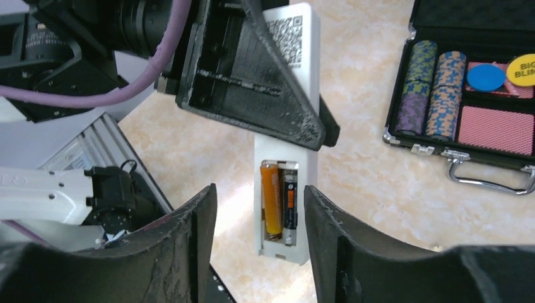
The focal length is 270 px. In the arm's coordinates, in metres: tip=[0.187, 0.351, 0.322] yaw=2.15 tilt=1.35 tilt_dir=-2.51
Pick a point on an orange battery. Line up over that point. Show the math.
Orange battery: pixel (268, 168)
Where the gripper would land: (266, 197)
Error right in the image ~ 0.004 m
Error up in the image ~ 0.013 m
Image right, in the arm's axes = (cos(yaw), sin(yaw)) = (cos(2.15), sin(2.15)) = (-0.547, 0.837)
Image up, in the arm's axes = (-sin(yaw), cos(yaw)) = (-0.837, -0.547)
Move = error right * image right + error up * image up = 0.004 * (-0.547, 0.837) + 0.013 * (-0.837, -0.547) = (-0.013, -0.004) m
Goal = tip + move = (0.187, 0.351) + (-0.013, -0.004) = (0.174, 0.347) m
Distance to move = sqrt((-0.013)**2 + (-0.004)**2) = 0.014 m
Lined up before the move (within 0.02 m)? 0.014 < 0.02, so yes
